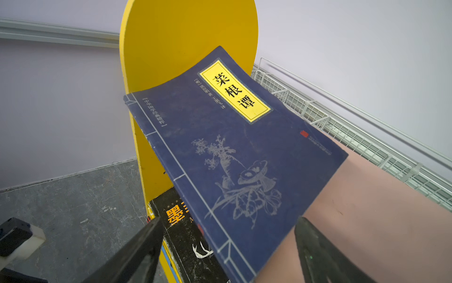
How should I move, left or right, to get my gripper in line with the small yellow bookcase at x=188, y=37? Left
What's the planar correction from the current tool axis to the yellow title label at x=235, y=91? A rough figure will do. Right 1 cm, then up 5 cm
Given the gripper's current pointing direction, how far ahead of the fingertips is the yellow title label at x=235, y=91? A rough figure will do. 12 cm
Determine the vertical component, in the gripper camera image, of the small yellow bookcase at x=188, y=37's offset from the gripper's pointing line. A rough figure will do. Up 10 cm
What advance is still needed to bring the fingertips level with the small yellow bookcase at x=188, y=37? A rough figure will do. 14 cm
